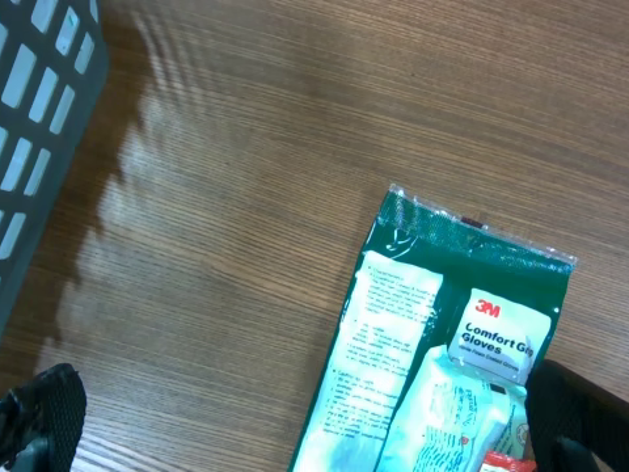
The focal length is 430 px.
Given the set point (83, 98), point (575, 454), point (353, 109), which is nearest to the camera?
point (575, 454)

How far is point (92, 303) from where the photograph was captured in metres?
0.274

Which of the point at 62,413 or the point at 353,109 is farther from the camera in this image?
the point at 353,109

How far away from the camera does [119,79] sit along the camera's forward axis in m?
0.285

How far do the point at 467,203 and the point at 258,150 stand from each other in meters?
0.146

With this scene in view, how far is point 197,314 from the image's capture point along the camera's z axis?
27.7 cm

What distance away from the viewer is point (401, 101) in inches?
11.59

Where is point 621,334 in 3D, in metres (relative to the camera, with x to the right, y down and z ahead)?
(0.211, 0.068, 0.292)

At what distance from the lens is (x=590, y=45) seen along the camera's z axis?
305 mm

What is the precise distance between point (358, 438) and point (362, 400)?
0.023 meters

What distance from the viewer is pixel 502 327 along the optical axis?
0.895 ft

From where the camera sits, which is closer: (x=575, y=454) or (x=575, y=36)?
(x=575, y=454)

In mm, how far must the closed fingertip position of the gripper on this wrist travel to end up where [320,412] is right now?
183

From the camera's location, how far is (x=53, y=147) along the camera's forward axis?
0.237 meters

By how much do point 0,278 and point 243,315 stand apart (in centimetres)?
13.9

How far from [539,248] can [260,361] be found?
203 millimetres

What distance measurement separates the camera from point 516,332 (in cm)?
27.4

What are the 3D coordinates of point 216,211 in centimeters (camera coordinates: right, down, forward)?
(-6.5, -1.6, 28.2)

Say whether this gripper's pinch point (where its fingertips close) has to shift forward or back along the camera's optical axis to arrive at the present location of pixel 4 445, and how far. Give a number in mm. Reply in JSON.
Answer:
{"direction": "back", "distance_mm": 28}

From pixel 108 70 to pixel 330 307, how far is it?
22.0 cm

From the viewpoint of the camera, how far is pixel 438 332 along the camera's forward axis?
0.885 feet

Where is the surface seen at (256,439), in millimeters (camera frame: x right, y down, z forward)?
(-38, 132, 274)

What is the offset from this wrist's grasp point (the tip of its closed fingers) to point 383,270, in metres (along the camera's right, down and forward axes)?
(0.047, -0.012, 0.179)

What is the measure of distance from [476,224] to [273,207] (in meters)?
0.137

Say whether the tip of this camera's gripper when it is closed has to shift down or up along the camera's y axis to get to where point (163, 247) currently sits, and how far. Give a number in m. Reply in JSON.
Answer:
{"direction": "up", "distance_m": 0.027}

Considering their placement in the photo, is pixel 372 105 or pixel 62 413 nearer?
pixel 62 413

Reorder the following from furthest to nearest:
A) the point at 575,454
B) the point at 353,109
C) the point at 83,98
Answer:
the point at 353,109 > the point at 83,98 > the point at 575,454
